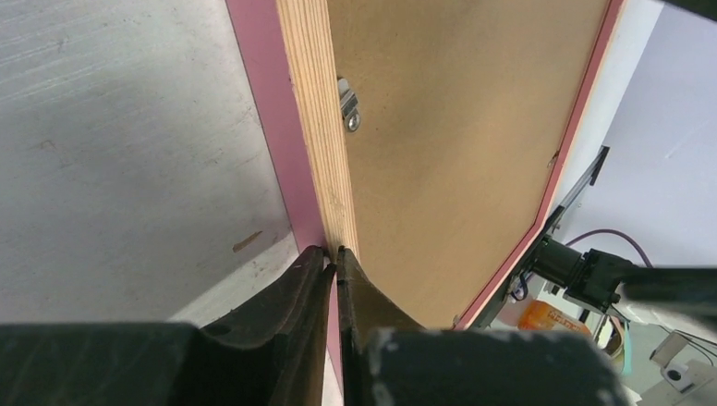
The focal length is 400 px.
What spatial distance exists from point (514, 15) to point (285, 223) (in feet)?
0.55

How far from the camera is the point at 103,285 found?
0.10m

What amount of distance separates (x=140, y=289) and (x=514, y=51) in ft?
0.74

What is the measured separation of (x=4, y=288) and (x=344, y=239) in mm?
96

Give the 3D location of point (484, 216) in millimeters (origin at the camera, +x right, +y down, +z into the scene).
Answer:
(103, 12, 332)

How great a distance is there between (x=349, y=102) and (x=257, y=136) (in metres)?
0.03

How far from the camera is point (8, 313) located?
0.09 metres

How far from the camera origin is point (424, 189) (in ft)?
0.71

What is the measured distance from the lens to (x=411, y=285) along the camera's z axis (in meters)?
0.26

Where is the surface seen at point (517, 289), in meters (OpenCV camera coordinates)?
(0.256, 0.140, 0.649)

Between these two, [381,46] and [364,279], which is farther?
[381,46]

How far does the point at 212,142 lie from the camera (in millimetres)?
112

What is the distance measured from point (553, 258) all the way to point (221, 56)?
0.63m

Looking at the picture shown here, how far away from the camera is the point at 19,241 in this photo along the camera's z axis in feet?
0.28

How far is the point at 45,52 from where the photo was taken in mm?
74

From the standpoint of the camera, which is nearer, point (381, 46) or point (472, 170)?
point (381, 46)

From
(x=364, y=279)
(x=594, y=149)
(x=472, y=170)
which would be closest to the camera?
(x=364, y=279)

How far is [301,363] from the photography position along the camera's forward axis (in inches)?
3.44

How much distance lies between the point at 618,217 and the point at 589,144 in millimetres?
312

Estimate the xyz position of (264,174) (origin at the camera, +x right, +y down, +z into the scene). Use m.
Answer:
(-0.031, -0.009, 0.132)

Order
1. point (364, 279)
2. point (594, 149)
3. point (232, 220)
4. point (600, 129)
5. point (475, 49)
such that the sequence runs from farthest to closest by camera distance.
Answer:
point (594, 149) → point (600, 129) → point (475, 49) → point (232, 220) → point (364, 279)

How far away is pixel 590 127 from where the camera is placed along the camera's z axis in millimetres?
581

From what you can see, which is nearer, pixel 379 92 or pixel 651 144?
pixel 379 92
